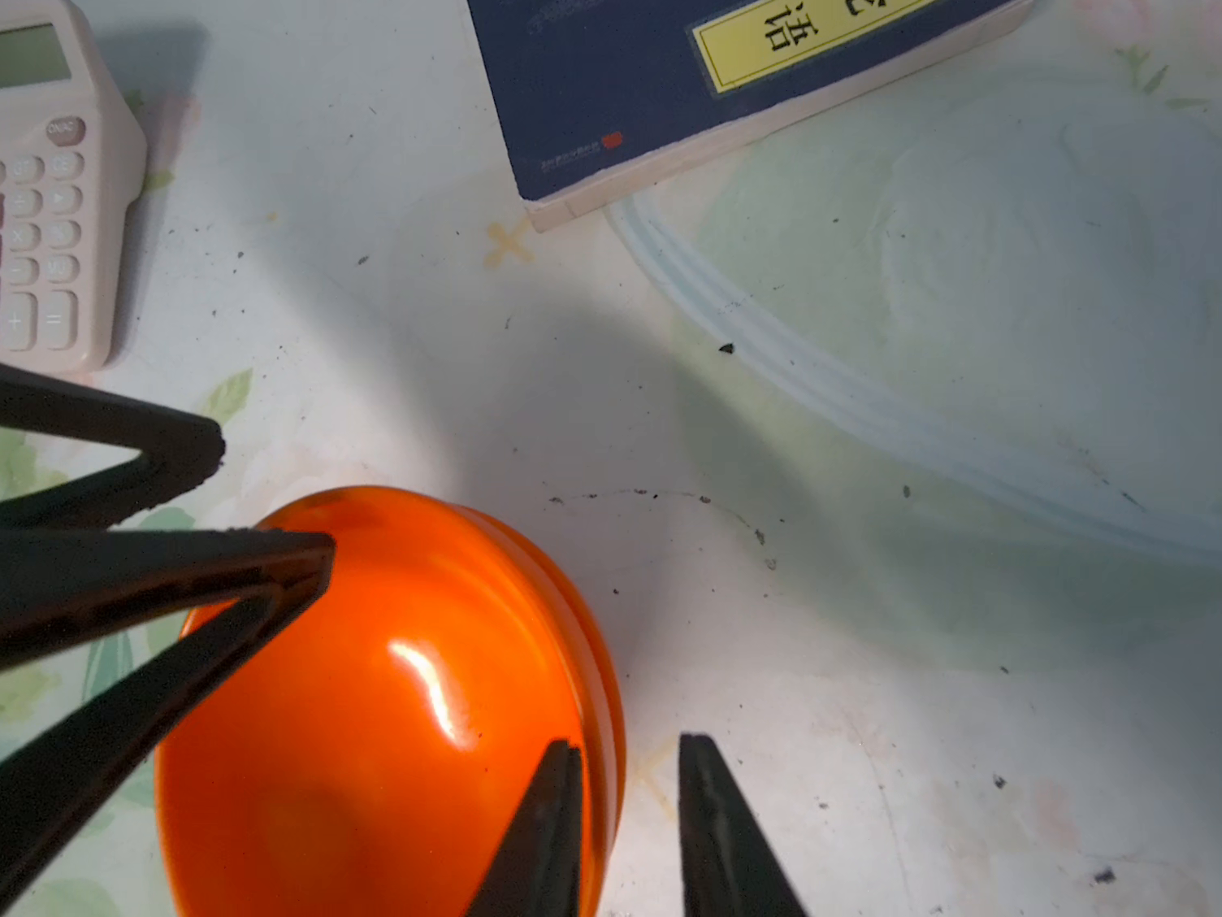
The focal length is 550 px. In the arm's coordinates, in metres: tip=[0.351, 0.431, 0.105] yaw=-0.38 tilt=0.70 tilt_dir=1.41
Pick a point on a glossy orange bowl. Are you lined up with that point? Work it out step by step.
Glossy orange bowl: at (344, 772)
Where the gripper would land if lowered vertically: (673, 668)
Gap right in the picture ≈ -0.079 m
Gap up in the picture ≈ -0.018 m
Picture right, in the arm's axes = (cos(yaw), sin(yaw)) = (cos(-0.38), sin(-0.38)) = (0.929, -0.371)
Picture up, in the arm's axes = (-sin(yaw), cos(yaw)) = (0.371, 0.929)
Move = gap right × picture right + gap up × picture up = -0.079 × (0.929, -0.371) + (-0.018) × (0.371, 0.929) = (-0.080, 0.013) m
Target = tip + move = (0.351, 0.431) + (-0.080, 0.013) = (0.271, 0.444) m
Length of the move = √((-0.080)² + 0.013²) = 0.081 m
Lined up (within 0.02 m)? 0.081 ≥ 0.02, so no
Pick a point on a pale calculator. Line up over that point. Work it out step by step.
Pale calculator: at (19, 153)
Where the gripper would land if lowered vertically: (673, 668)
Gap right in the picture ≈ -0.276 m
Gap up in the picture ≈ 0.191 m
Picture right, in the arm's axes = (cos(yaw), sin(yaw)) = (cos(-0.38), sin(-0.38)) = (0.929, -0.371)
Picture up, in the arm's axes = (-sin(yaw), cos(yaw)) = (0.371, 0.929)
Move = gap right × picture right + gap up × picture up = -0.276 × (0.929, -0.371) + 0.191 × (0.371, 0.929) = (-0.186, 0.280) m
Target = tip + move = (0.351, 0.431) + (-0.186, 0.280) = (0.165, 0.711) m
Length of the move = √((-0.186)² + 0.280²) = 0.336 m
Lined up already (within 0.02 m)? 0.336 ≥ 0.02, so no
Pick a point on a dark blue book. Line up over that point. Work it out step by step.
Dark blue book: at (659, 51)
Where the gripper would land if lowered vertically: (673, 668)
Gap right in the picture ≈ 0.000 m
Gap up in the picture ≈ 0.205 m
Picture right, in the arm's axes = (cos(yaw), sin(yaw)) = (cos(-0.38), sin(-0.38)) = (0.929, -0.371)
Picture up, in the arm's axes = (-sin(yaw), cos(yaw)) = (0.371, 0.929)
Move = gap right × picture right + gap up × picture up = 0.000 × (0.929, -0.371) + 0.205 × (0.371, 0.929) = (0.076, 0.190) m
Target = tip + move = (0.351, 0.431) + (0.076, 0.190) = (0.427, 0.621) m
Length of the move = √(0.076² + 0.190²) = 0.205 m
Lined up already (within 0.02 m)? 0.205 ≥ 0.02, so no
